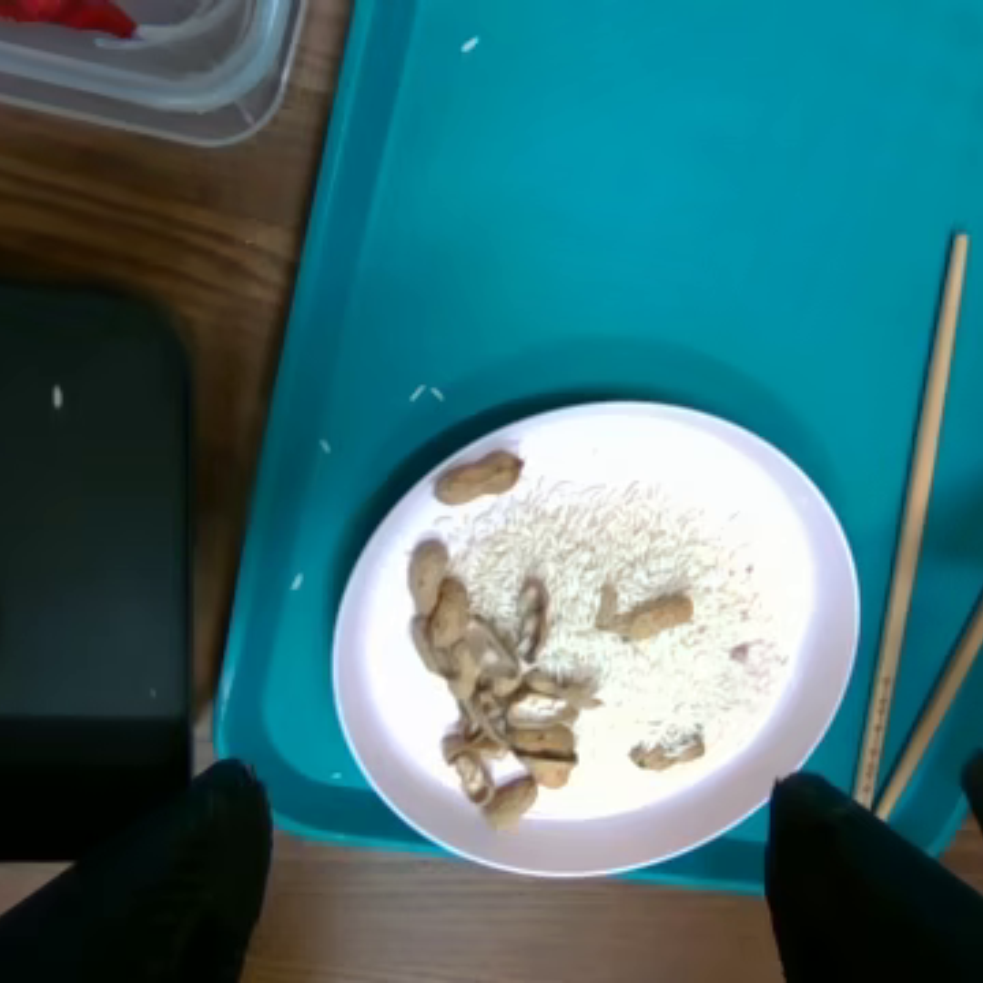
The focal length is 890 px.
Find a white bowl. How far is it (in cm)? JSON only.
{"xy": [673, 449], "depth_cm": 30.3}
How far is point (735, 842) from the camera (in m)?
0.371
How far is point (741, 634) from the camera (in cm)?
33.0
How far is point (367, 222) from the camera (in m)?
0.269
